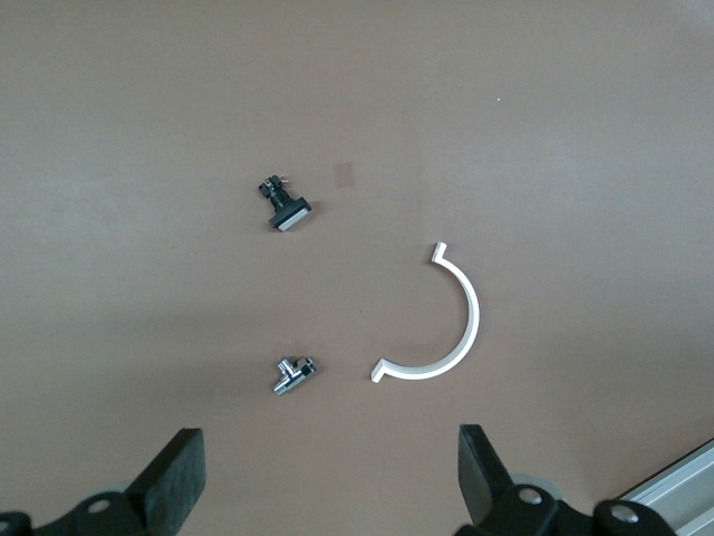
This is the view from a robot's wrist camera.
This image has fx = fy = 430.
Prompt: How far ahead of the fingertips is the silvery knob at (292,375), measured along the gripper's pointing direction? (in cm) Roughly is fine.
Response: 37 cm

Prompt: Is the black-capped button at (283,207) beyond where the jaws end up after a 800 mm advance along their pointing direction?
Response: nope

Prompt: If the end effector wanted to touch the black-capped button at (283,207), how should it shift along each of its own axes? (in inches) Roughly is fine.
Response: left by 3 in / up by 4 in / forward by 15 in

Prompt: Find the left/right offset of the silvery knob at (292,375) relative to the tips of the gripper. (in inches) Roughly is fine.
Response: left by 3 in

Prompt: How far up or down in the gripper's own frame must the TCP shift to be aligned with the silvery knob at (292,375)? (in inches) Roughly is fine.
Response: down by 4 in

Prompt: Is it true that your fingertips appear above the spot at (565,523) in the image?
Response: yep

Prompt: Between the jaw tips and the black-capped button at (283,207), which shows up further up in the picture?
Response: the black-capped button at (283,207)

